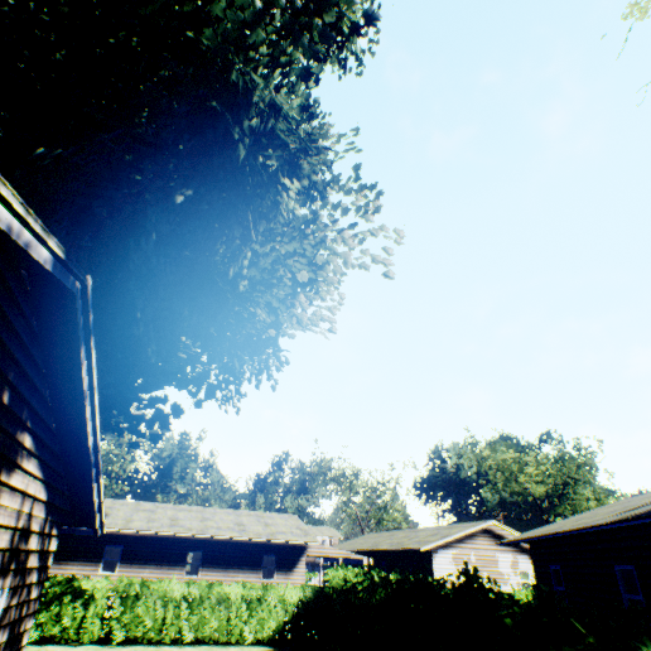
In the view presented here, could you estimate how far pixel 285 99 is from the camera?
9481 mm

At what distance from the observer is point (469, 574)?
4.93 meters

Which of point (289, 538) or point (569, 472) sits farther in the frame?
point (569, 472)

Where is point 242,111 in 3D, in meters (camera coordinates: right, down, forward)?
(-1.56, -3.94, 7.70)

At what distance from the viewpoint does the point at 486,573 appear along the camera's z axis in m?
28.6

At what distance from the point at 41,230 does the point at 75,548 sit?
91.8 ft

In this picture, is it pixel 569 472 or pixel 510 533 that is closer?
pixel 510 533

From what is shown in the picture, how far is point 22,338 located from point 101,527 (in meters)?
5.84

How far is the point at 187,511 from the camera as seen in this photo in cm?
2909

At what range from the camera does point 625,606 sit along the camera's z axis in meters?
11.8

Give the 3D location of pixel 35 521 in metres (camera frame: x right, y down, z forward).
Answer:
(-4.37, 2.96, 5.67)

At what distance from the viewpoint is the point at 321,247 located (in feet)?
55.7

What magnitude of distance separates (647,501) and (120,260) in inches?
704

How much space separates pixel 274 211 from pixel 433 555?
2826 centimetres

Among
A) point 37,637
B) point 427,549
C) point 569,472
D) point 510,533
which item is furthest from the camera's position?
point 569,472

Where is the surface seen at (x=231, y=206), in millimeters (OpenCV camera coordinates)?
(-2876, -3568, 12343)

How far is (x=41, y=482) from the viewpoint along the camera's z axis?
18.4ft

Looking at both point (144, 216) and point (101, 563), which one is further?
point (101, 563)

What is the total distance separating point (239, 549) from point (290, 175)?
979 inches

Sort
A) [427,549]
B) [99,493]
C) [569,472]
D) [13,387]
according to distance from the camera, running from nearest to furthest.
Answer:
[13,387], [99,493], [427,549], [569,472]

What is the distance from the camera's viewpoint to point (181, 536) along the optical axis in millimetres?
25300

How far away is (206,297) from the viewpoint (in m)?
9.65

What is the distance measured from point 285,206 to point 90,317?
6148 millimetres
